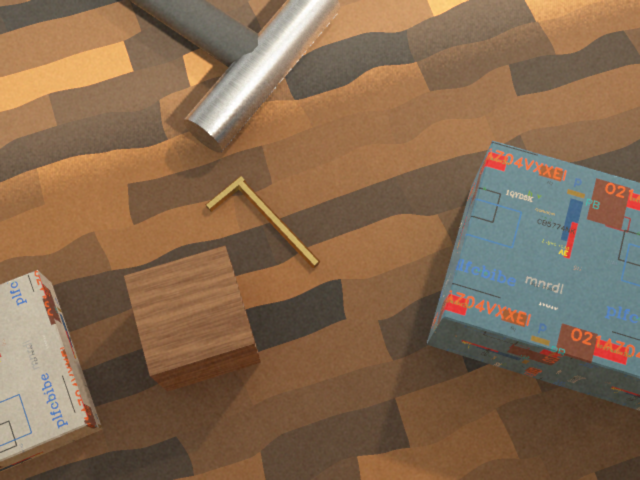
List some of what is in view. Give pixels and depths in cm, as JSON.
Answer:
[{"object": "hex key", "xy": [266, 214], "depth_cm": 47.9}]

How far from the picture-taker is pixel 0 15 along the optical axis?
52.2cm

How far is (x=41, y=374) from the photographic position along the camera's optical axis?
430 mm

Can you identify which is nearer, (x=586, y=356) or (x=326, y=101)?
(x=586, y=356)

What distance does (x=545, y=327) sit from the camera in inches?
15.75

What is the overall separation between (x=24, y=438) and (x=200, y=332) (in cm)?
9.9

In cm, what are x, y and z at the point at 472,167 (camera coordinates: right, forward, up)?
(8.5, 49.3, 4.0)

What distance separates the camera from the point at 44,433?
42.1cm

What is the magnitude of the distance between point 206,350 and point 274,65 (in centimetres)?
16.8

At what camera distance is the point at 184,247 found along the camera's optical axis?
47.8 centimetres

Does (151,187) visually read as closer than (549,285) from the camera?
No

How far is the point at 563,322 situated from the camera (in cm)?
40.1

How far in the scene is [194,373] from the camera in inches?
17.01

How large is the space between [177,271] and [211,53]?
0.470 feet

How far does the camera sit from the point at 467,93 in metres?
0.507

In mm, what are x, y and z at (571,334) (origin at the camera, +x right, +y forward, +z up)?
(114, 399, -43)

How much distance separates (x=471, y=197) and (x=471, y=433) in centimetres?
12.1

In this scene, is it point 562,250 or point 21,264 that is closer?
point 562,250
